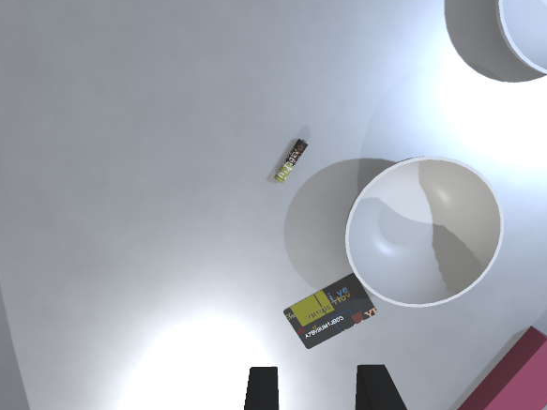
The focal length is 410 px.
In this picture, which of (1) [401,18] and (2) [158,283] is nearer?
(1) [401,18]

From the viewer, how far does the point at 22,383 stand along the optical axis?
1.475 ft

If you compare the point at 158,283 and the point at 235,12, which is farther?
the point at 158,283

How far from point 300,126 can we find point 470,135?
162 mm

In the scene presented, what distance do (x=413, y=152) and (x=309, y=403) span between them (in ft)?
0.97

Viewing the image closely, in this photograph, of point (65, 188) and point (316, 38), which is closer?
point (316, 38)

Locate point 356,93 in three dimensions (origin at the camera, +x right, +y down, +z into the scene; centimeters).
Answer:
(7.6, -10.3, 38.4)

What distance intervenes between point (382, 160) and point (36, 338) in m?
0.41

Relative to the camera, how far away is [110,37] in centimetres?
36.9

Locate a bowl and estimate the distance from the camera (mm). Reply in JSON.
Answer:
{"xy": [424, 231], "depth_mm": 413}

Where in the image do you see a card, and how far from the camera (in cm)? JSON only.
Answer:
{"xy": [330, 311], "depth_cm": 43.5}

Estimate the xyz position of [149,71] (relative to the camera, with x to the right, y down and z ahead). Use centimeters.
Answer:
(-11.3, -12.1, 37.6)

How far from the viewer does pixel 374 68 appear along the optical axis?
14.95 inches

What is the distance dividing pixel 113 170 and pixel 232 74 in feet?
0.48

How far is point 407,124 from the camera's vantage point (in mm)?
392

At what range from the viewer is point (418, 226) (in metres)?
0.41

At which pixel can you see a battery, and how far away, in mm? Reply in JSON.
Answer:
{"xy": [291, 160], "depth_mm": 387}

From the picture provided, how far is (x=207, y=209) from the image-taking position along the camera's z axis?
0.41 metres

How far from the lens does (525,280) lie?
431 mm

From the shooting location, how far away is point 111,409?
460mm

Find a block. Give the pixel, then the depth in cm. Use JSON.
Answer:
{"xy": [514, 388], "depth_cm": 43.1}
